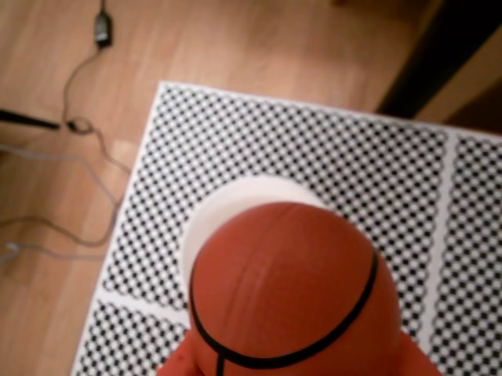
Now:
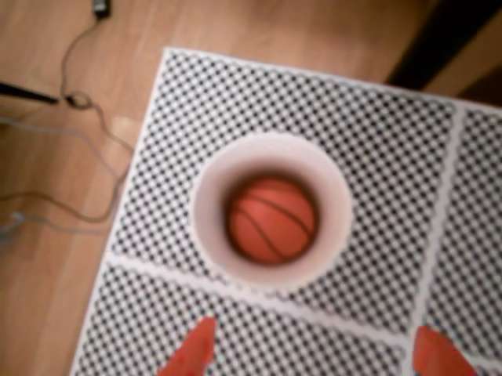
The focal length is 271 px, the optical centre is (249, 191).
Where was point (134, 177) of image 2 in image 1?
[127, 210]
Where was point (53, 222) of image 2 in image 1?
[51, 249]
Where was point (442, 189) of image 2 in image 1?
[439, 218]
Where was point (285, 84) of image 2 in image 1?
[277, 116]
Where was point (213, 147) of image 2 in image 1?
[207, 179]
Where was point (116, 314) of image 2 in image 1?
[107, 353]
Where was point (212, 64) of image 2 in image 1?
[206, 97]
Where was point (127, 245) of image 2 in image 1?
[119, 281]
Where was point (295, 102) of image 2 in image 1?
[288, 133]
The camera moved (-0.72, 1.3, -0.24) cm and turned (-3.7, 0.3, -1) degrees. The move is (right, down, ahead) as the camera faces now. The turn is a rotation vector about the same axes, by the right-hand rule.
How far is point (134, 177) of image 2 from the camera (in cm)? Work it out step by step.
Same point in image 1: (127, 210)
Lens distortion: small
With the camera's turn undone = (127, 210) rotated by (3.7, -0.3, 1) degrees = (125, 190)
Shift in y = 190 − 177 = 13 px
Pixels from centre = 190 − 191 = -1 px
Depth = (focal length × move down − pixels from centre × move ahead) / shift = (271 × 1.3 − (-1) × (-0.24)) / 13 = (352.3 − 0.24) / 13 = 352.06 / 13 = 27.1 cm
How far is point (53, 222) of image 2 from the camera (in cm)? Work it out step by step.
Same point in image 1: (51, 249)
Lens distortion: small
With the camera's turn undone = (51, 249) rotated by (3.7, -0.3, 1) degrees = (50, 228)
Shift in y = 228 − 222 = 6 px, too small to triangulate
Depth ≈ 87.8 cm
